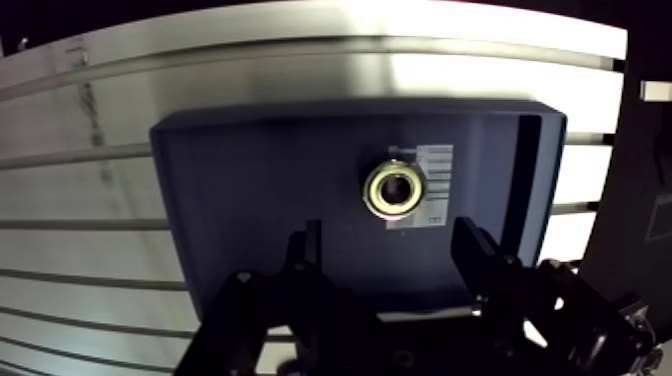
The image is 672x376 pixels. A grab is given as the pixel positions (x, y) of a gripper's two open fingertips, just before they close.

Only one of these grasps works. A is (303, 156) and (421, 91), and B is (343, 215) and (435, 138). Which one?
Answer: B

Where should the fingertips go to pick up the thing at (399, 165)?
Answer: [[346, 202], [441, 164]]

